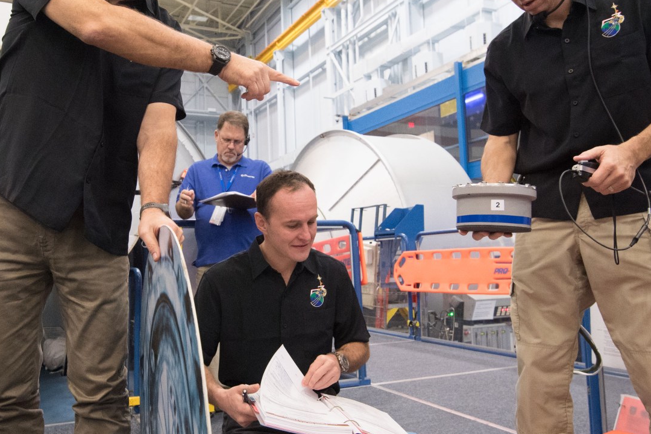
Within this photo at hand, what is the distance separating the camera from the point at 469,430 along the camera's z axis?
9.03 ft

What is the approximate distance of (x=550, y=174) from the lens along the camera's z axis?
1.62 m

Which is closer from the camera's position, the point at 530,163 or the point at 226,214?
the point at 530,163

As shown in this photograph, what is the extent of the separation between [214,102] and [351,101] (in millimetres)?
6863

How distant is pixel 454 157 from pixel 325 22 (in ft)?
16.2

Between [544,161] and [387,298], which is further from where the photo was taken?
[387,298]

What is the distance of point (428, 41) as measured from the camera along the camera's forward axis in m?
9.26

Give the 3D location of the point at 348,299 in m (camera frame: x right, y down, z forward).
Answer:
(0.06, 0.25, 1.79)

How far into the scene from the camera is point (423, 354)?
506 cm

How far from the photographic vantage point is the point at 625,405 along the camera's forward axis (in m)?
2.02

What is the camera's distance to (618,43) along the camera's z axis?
1.52 meters

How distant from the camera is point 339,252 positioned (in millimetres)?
6713

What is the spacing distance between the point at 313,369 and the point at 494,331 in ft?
13.2

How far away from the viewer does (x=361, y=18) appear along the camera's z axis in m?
11.4

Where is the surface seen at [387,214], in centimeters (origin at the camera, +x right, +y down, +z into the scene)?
(67, -3, 678)

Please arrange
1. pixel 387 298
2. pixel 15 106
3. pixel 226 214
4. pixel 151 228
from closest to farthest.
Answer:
pixel 151 228 < pixel 15 106 < pixel 226 214 < pixel 387 298

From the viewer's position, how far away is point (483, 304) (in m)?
5.73

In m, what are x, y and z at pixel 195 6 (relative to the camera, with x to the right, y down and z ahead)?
(-3.41, -5.45, 14.77)

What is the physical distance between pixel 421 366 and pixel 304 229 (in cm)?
308

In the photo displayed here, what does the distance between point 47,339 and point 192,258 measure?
109 cm

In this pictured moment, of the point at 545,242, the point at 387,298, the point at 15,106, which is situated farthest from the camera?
the point at 387,298

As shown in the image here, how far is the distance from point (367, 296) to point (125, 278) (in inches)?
228

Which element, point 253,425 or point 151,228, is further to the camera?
point 253,425
